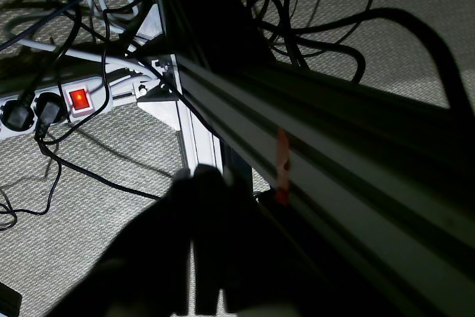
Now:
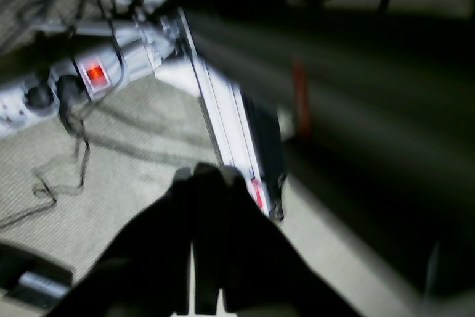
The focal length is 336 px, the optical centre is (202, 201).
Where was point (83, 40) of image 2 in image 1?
[71, 61]
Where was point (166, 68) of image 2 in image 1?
[149, 99]
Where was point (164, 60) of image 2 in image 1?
[148, 91]
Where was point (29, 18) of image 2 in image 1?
[17, 32]
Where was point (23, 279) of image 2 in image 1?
out of view
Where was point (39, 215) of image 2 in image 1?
out of view
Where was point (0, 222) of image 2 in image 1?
out of view
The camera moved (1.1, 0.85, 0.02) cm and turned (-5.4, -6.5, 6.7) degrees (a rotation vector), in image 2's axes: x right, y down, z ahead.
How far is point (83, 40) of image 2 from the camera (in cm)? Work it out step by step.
Same point in image 1: (71, 61)
Lens distortion: small
Corrected for the turn = (71, 61) rotated by (5.4, 6.5, -6.7) degrees = (92, 43)
Parallax in x = 92 - 83 = 9 px, too small to triangulate
Estimated depth ≈ 36.3 cm
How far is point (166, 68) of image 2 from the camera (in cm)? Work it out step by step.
Same point in image 1: (149, 99)
Lens distortion: small
Corrected for the turn = (149, 99) rotated by (5.4, 6.5, -6.7) degrees = (173, 70)
Parallax in x = 173 - 166 = 7 px, too small to triangulate
Estimated depth ≈ 40.0 cm
